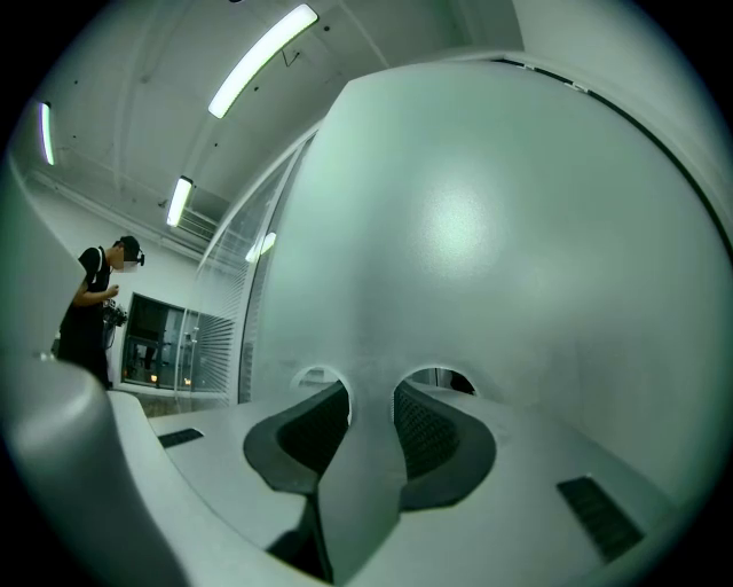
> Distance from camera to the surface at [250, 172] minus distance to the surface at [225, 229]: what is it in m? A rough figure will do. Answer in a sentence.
Depth difference is 0.6 m.
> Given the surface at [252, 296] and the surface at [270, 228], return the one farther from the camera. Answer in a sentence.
The surface at [270, 228] is deeper.
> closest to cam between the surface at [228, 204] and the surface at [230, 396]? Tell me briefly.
Looks like the surface at [230, 396].
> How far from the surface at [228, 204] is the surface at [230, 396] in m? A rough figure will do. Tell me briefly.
Around 3.7 m.
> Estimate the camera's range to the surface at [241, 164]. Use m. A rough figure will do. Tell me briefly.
Roughly 1.9 m from the viewpoint.
